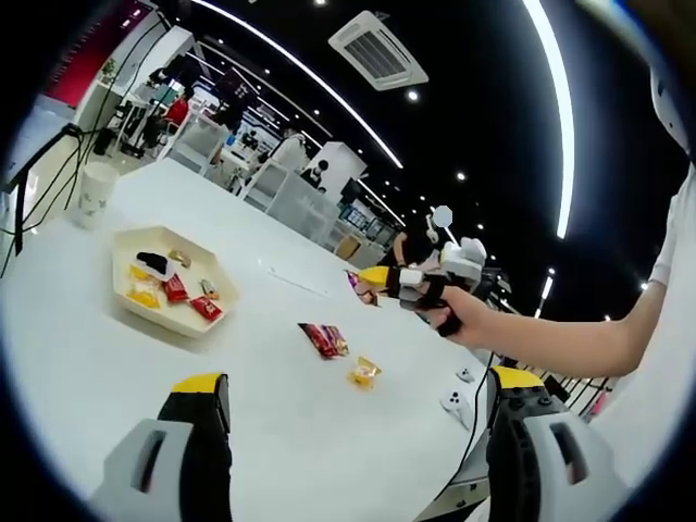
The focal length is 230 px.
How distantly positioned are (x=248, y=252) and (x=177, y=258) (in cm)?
25.9

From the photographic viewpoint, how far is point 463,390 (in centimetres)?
71.5

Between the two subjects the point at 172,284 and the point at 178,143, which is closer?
the point at 172,284

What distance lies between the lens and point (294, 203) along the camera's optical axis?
1180mm

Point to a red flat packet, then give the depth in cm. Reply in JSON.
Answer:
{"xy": [324, 338], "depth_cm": 42.9}

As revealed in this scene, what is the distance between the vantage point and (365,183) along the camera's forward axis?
5.491 m

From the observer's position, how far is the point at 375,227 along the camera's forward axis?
17.905 feet

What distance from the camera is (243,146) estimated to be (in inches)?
191.46

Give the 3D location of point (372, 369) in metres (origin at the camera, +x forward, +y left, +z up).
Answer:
(0.415, -0.035, -0.199)

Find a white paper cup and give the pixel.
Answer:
[94, 194]

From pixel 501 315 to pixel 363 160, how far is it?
5.975 meters

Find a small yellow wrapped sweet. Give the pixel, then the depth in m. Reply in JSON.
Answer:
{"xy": [365, 373], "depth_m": 0.393}

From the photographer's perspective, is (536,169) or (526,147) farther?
(536,169)

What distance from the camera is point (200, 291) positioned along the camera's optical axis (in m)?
0.287

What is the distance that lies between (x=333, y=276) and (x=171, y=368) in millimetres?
776

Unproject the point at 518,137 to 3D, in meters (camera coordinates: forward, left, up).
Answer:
(1.939, -2.013, 1.585)

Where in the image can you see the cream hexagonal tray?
[124,300]

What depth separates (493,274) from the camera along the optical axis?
2019mm

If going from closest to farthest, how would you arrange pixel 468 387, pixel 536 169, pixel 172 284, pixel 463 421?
pixel 172 284
pixel 463 421
pixel 468 387
pixel 536 169

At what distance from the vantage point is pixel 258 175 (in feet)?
5.660

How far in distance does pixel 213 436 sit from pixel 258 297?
388 millimetres

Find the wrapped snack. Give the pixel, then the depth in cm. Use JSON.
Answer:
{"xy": [359, 285], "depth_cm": 34.7}
